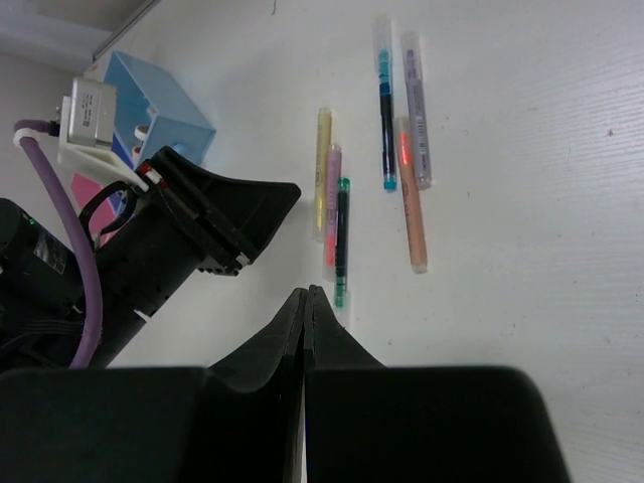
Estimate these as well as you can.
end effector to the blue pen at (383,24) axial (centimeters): 26.6
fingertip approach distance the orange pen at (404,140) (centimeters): 17.4
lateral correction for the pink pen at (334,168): right
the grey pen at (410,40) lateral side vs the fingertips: right
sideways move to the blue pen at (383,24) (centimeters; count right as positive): 5.6
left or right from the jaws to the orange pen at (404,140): right
